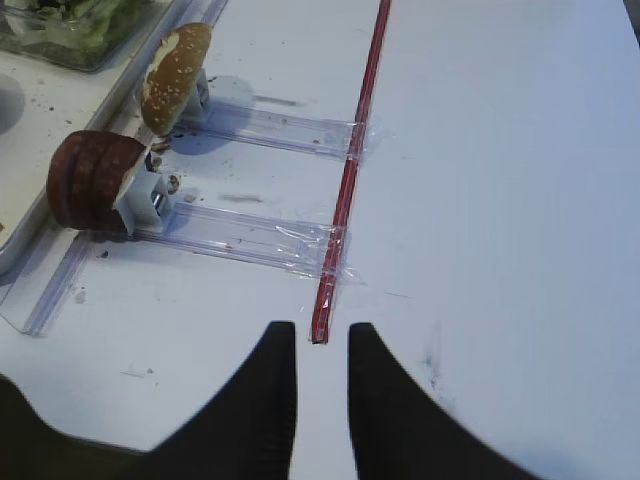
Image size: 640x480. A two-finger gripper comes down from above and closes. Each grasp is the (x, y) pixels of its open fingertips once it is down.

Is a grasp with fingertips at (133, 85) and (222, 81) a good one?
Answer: Yes

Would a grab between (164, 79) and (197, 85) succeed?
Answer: No

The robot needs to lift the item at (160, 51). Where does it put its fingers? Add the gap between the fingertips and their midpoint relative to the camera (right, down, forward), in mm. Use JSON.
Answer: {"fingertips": [[140, 72], [221, 92]], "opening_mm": 63, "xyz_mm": [-103, -103, 355]}

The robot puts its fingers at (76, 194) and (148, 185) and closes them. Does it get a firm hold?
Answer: No

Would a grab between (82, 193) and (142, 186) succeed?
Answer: No

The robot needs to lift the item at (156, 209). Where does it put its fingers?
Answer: [[33, 214], [173, 165]]

